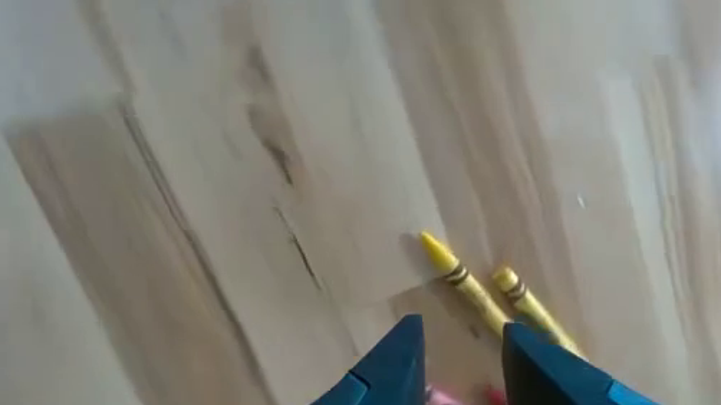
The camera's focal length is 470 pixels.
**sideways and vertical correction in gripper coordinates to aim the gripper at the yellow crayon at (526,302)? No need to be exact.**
It's 3 cm right and 3 cm down.

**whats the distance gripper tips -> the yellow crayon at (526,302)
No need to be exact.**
Around 10 cm to the yellow crayon at (526,302).

